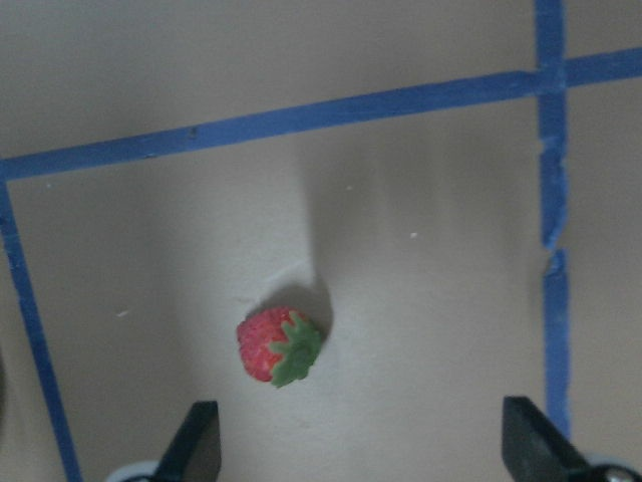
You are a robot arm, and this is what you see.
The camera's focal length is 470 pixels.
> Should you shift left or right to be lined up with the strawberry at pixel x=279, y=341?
left
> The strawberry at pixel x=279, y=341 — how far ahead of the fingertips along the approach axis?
1.8 centimeters
